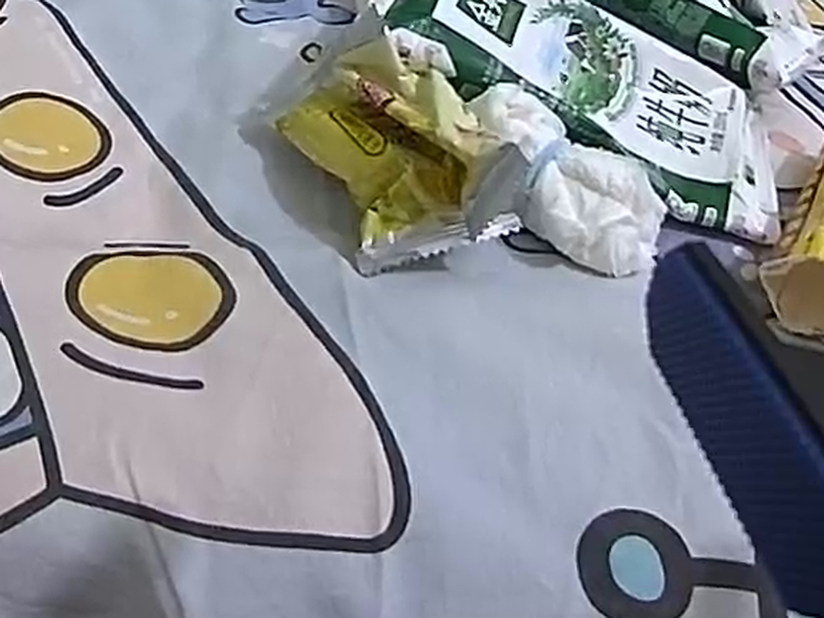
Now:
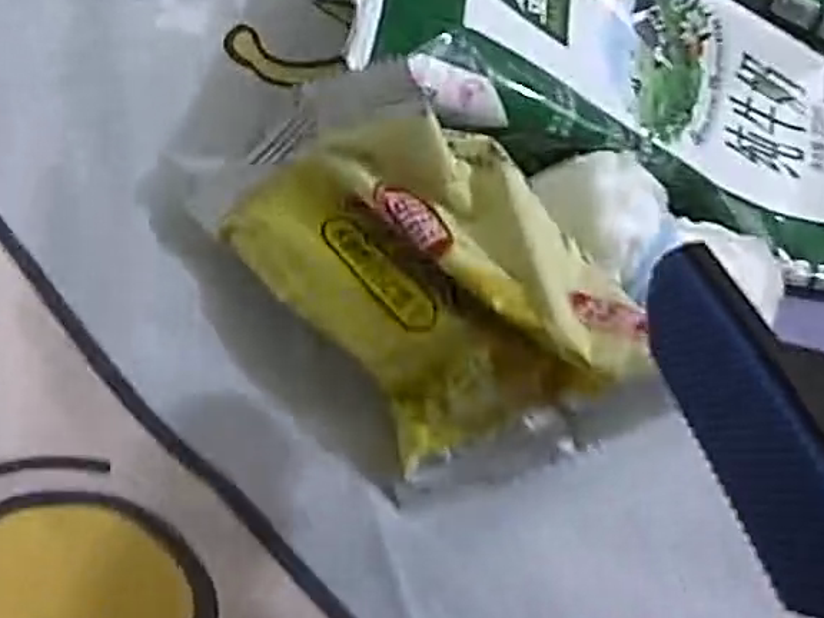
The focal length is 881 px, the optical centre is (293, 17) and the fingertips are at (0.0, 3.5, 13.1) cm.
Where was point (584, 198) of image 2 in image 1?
[489, 101]
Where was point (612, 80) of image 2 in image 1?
[545, 71]
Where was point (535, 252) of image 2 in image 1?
[439, 106]
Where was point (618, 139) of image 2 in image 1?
[533, 91]
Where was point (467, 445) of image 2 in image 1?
[402, 230]
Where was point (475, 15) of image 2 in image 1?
[441, 14]
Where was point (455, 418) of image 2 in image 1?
[394, 211]
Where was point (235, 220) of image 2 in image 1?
[284, 115]
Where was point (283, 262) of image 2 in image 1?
[307, 132]
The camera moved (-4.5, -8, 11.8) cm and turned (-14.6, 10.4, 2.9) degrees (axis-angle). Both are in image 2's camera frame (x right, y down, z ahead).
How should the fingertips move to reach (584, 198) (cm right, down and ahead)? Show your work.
Same point in image 1: (489, 101)
Lens distortion: large, but it has little effect on this depth
Corrected for the turn = (489, 101) rotated by (14.6, -10.4, -2.9) degrees = (324, -131)
Disparity in y = -131 − 198 = -329 px
Pixels from centre = -131 − 17 = -148 px
Depth = (focal length × move down − pixels from centre × move ahead) / disparity = (881 × (-8) − (-148) × 11.8) / (-329) = (-7048 − (-1746.4)) / (-329) = -5301.6 / (-329) = 16.1 cm
Right of the camera ≈ 5.6 cm
Down from the camera ≈ 3.5 cm
Offset = (right, down, depth) − fingertips = (5.6, 3.5, 16.1) − (0.0, 3.5, 13.1) = (5.6, 0.0, 3.0) cm
Between the fingers? no
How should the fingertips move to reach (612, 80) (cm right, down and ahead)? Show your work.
Same point in image 1: (545, 71)
Lens distortion: small
Corrected for the turn = (545, 71) rotated by (14.6, -10.4, -2.9) degrees = (378, -163)
Disparity in y = -163 − 80 = -243 px
Pixels from centre = -163 − 17 = -180 px
Depth = (focal length × move down − pixels from centre × move ahead) / disparity = (881 × (-8) − (-180) × 11.8) / (-243) = (-7048 − (-2124)) / (-243) = -4924 / (-243) = 20.3 cm
Right of the camera ≈ 7.7 cm
Down from the camera ≈ 1.5 cm
Offset = (right, down, depth) − fingertips = (7.7, 1.5, 20.3) − (0.0, 3.5, 13.1) = (7.7, -2.0, 7.2) cm
Between the fingers? no
